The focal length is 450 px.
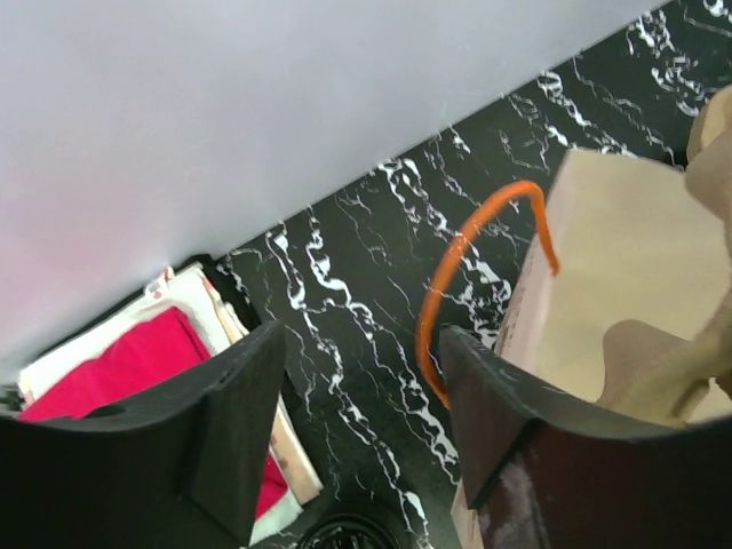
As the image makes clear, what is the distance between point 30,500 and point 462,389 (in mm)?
98

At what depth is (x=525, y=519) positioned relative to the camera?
0.246 feet

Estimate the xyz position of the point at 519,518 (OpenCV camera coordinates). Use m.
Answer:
(0.027, 0.042, 0.078)

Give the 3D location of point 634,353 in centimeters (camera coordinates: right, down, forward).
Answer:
(7.9, 2.2, 13.1)

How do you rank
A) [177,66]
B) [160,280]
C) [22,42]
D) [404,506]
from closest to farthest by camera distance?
[22,42] → [177,66] → [404,506] → [160,280]

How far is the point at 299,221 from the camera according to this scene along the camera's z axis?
20.95 inches

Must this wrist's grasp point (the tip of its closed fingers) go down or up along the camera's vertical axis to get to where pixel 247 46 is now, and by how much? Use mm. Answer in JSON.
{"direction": "up", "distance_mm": 189}

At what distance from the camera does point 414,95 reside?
0.462 m

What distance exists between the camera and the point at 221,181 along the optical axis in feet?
1.405

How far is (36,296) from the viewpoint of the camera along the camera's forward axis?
433mm

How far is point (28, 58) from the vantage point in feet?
0.855

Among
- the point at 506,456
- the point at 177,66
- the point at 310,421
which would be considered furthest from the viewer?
the point at 310,421

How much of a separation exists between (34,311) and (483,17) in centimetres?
53.1

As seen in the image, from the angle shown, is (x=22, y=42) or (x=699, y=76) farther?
(x=699, y=76)

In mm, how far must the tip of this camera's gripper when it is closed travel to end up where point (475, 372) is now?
51

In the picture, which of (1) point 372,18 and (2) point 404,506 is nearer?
(1) point 372,18

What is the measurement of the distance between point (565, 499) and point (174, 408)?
6.3cm

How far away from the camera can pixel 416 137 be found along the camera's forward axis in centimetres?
52.9

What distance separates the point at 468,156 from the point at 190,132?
1.012 feet

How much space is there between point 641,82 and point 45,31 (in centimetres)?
57.5

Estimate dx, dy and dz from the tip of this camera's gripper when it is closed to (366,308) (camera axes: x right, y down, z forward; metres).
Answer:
(0.001, 0.013, 0.335)

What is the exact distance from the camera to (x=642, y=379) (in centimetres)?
11.7

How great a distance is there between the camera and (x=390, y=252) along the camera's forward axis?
500 millimetres

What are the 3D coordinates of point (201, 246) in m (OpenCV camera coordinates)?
(-0.186, -0.036, 0.499)

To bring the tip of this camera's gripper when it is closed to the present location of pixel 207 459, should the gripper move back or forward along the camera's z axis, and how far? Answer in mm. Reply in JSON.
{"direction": "back", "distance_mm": 67}

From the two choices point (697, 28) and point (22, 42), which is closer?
point (22, 42)

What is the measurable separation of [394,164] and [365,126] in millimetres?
81
